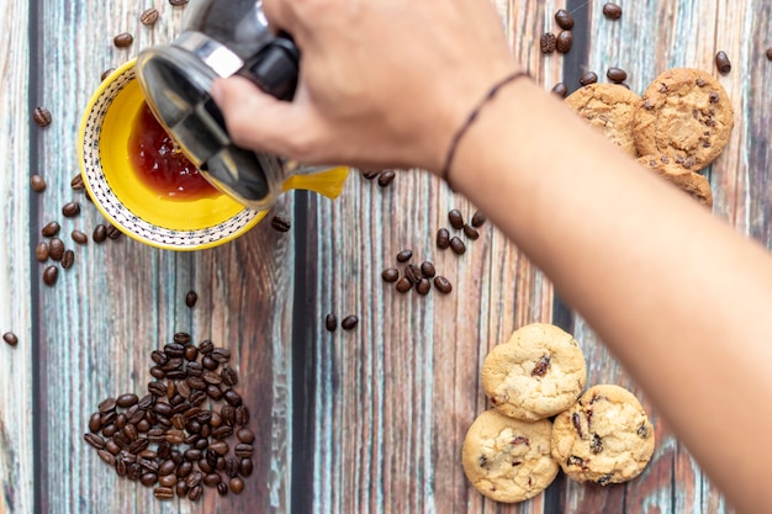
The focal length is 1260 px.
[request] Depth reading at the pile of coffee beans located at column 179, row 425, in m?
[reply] 0.773
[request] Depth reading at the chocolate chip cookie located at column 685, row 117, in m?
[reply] 0.746
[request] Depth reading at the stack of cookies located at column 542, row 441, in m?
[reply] 0.762
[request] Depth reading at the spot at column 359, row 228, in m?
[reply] 0.763
